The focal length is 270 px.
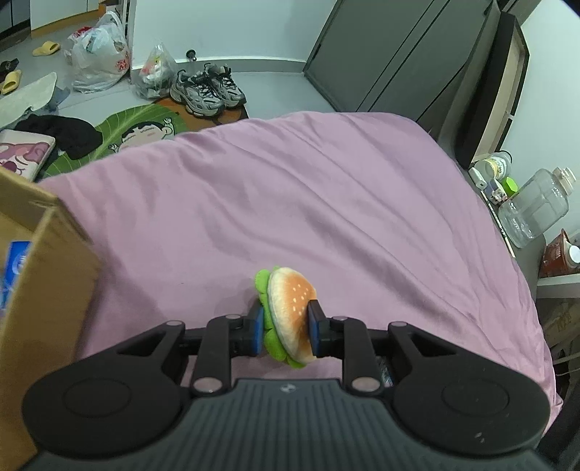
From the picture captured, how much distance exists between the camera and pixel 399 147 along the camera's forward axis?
34.0 centimetres

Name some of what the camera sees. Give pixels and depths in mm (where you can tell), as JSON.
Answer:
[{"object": "pink bedspread", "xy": [308, 188], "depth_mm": 248}, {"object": "green cartoon mat", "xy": [137, 132], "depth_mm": 740}, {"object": "clear plastic jug", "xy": [536, 208]}, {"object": "plush hamburger", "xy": [290, 311], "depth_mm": 133}, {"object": "cardboard box", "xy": [39, 275]}, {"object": "dark cabinet", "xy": [398, 54], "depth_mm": 799}]

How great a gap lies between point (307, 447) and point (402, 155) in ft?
1.20

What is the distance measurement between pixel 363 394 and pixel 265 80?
1318 mm

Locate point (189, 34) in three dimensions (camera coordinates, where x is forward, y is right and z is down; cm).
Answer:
(78.8, -38.7, -82.4)

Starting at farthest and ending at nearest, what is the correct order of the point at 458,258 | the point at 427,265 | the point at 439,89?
the point at 439,89
the point at 458,258
the point at 427,265

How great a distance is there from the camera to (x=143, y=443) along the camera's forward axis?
3.6 centimetres

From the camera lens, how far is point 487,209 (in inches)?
13.89

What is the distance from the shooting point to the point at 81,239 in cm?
12.1

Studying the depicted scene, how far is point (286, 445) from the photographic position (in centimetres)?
4.2

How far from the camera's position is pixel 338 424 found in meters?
0.05

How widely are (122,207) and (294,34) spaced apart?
1266 mm

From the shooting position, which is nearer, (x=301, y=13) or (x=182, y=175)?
(x=182, y=175)

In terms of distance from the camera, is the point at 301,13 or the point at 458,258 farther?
the point at 301,13

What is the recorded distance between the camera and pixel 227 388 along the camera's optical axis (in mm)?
60

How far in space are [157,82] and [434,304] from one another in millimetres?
1031

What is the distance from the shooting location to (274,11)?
840 mm

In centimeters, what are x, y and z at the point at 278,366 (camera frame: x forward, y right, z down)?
(17.4, -0.6, 8.7)
